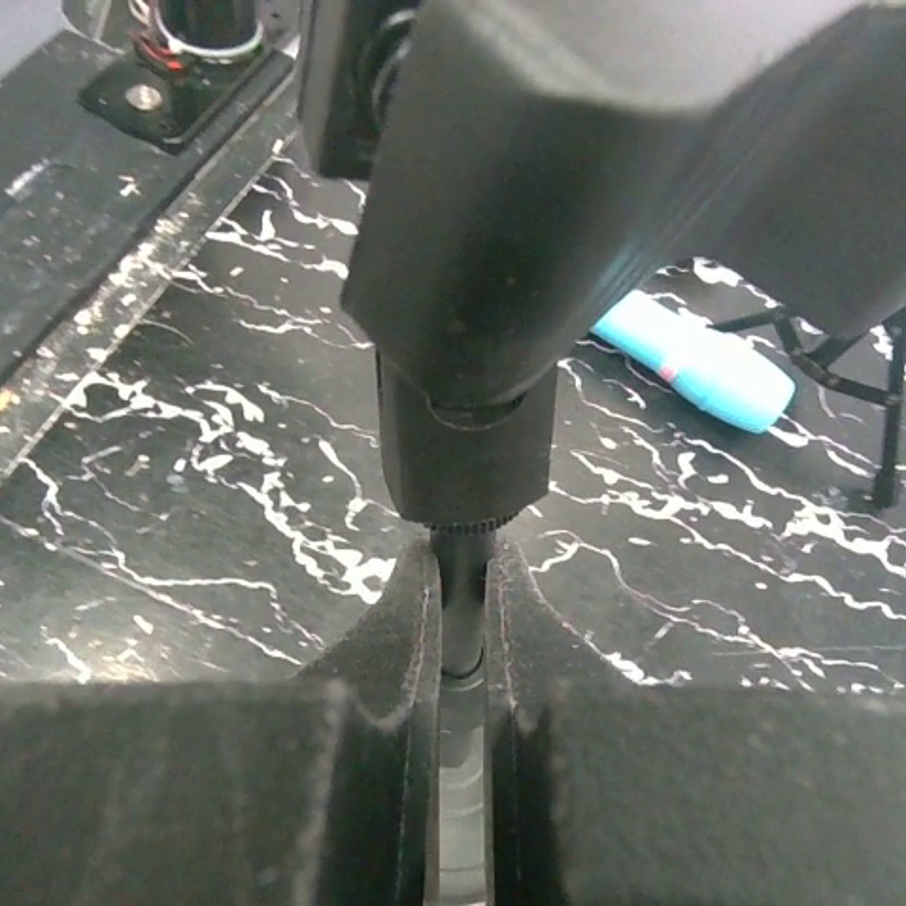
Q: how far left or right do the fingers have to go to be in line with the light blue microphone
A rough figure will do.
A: 5 in right
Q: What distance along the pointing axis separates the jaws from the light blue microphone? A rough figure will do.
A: 9 in
